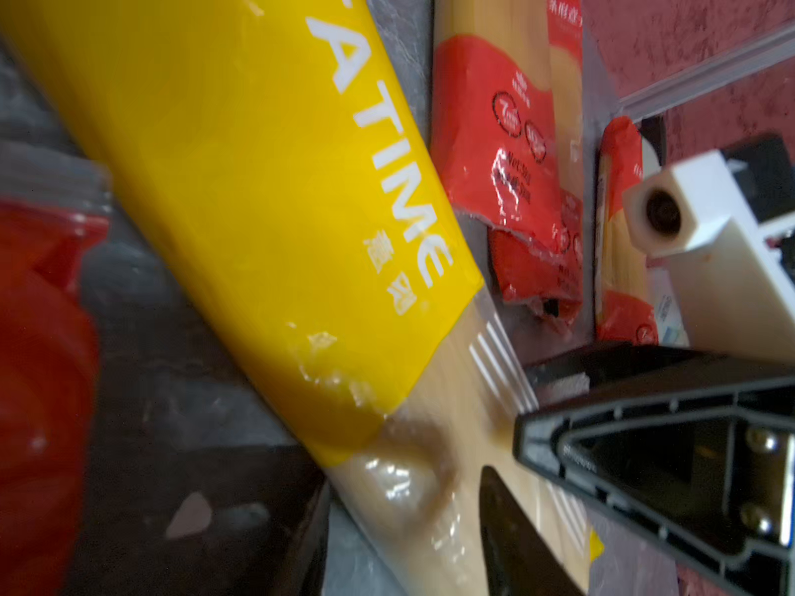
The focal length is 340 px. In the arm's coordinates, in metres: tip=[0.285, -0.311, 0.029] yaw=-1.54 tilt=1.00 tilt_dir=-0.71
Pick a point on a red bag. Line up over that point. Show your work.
Red bag: pixel (12, 330)
Where the gripper would land: (401, 490)
Offset right in the image ≈ -0.077 m
Offset up in the image ≈ 0.035 m
Image right, in the arm's axes = (cos(yaw), sin(yaw)) = (cos(-1.54), sin(-1.54)) = (0.031, -1.000)
Image up, in the arm's axes = (-sin(yaw), cos(yaw)) = (1.000, 0.031)
Move = offset right * image right + offset up * image up = -0.077 * (0.031, -1.000) + 0.035 * (1.000, 0.031) = (0.033, 0.078) m
Target = tip + move = (0.285, -0.311) + (0.033, 0.078) = (0.318, -0.233) m
Distance to move = sqrt(0.033^2 + 0.078^2) = 0.085 m
Lined up to begin with (within 0.02 m)? 0.085 >= 0.02, so no
